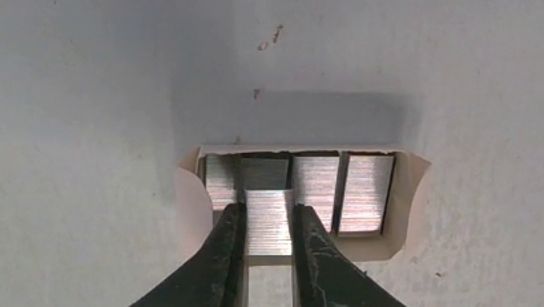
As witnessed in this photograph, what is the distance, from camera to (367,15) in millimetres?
140

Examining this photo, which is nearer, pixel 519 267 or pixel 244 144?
pixel 244 144

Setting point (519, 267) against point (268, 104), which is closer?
point (268, 104)

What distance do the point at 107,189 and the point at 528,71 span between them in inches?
4.64

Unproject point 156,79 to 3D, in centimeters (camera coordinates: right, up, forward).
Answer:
(-2.9, 1.9, 14.3)

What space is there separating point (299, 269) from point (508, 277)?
0.112 meters

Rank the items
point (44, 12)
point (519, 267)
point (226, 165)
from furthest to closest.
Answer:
point (519, 267)
point (226, 165)
point (44, 12)

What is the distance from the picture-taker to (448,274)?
0.181 metres

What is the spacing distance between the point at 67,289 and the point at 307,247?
9.5 centimetres

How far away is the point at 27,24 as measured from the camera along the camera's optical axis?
13.4cm

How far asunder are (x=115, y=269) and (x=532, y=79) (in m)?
0.129

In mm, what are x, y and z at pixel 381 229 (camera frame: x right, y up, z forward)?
(31, -21, 161)

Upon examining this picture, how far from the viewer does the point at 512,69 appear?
0.492 feet

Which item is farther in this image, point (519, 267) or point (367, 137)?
point (519, 267)

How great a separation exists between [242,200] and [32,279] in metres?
0.069

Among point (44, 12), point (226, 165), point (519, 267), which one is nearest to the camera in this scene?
point (44, 12)

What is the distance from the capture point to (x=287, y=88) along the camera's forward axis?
0.147 m

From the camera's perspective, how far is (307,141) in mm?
155

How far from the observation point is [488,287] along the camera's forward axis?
0.185 metres

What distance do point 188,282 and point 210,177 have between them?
0.209ft

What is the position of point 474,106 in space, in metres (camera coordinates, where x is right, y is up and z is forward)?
(0.055, 0.013, 0.154)

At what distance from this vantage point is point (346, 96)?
5.89 inches

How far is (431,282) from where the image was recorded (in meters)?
0.182
